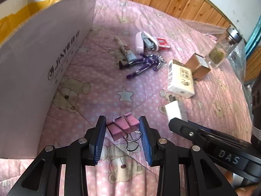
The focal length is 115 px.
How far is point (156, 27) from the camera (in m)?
0.352
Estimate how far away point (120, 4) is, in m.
0.403
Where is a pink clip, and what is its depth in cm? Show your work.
Location: (121, 129)
Edge pixels: (109, 132), (138, 119)
Apparent size = √((138 - 109)² + (132 - 119)²) = 32 px
Real size ≈ 3.3 cm
Depth = focal length · real size / apparent size = 115 · 3.3 / 32 = 11.9 cm
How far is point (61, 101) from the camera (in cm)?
15.0
